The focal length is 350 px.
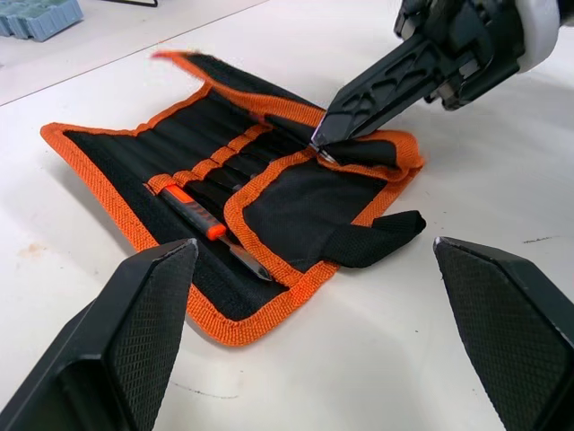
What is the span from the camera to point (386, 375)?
12.7 cm

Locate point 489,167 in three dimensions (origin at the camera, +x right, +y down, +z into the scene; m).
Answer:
(0.115, -0.026, 0.199)

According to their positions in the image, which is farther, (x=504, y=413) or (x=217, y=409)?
(x=217, y=409)

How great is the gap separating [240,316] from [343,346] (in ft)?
0.139

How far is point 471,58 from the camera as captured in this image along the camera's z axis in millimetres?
165

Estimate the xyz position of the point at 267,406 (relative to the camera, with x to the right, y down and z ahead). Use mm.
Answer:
(-6, 67, 122)

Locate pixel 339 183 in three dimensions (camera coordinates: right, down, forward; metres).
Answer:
(0.029, -0.017, 0.195)

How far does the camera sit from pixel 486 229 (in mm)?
170

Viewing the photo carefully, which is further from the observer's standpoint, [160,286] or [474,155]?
[474,155]

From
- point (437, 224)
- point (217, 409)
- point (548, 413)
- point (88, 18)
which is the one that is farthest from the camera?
point (88, 18)

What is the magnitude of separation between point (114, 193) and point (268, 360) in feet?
0.373

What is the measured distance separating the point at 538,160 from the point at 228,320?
193 mm

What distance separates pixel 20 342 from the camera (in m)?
0.135

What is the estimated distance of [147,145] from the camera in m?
0.216

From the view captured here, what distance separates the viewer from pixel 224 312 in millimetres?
146

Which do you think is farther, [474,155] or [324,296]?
[474,155]

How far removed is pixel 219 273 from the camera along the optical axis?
158 millimetres

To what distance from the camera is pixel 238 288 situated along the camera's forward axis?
15.4 cm

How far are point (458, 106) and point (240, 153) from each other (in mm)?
124

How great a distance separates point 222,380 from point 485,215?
0.473 feet

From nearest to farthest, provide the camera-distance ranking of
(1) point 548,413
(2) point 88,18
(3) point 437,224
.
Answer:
(1) point 548,413 < (3) point 437,224 < (2) point 88,18

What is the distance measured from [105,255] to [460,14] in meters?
0.193

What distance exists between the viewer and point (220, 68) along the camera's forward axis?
22.1 centimetres
